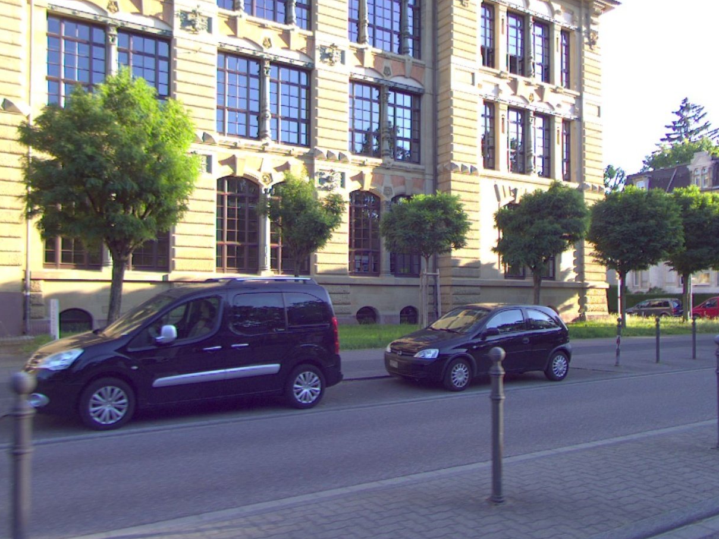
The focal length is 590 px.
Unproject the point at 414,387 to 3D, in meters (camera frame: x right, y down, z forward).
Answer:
(0.91, 1.88, 9.68)

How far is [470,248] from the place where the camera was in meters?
26.5

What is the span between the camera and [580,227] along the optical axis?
2140 centimetres

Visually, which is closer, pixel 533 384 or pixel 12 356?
pixel 533 384

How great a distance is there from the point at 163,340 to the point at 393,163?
1955cm

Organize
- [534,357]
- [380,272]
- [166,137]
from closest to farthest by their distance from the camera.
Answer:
1. [534,357]
2. [166,137]
3. [380,272]

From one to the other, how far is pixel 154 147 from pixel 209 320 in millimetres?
6679

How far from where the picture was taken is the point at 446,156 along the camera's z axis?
26.0m

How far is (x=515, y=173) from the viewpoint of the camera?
1119 inches

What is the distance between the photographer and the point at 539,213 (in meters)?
22.0

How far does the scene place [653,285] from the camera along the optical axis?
53768mm

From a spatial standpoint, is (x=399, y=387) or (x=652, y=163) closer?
(x=399, y=387)

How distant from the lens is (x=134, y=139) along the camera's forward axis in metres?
12.9

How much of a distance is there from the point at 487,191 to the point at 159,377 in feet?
73.6

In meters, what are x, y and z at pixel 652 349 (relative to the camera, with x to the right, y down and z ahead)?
(7.12, 1.88, 14.50)

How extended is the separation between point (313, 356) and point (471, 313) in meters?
4.61

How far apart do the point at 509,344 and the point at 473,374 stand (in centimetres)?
95

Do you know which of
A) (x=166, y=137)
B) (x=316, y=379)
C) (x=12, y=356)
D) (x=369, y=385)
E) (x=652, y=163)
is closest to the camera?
(x=316, y=379)

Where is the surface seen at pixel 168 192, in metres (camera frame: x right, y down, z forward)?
(-4.47, -1.73, 13.57)

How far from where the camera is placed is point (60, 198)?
524 inches

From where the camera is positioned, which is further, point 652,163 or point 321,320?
point 652,163

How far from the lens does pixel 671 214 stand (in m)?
23.8

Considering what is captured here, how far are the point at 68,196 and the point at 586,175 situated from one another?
2605 cm
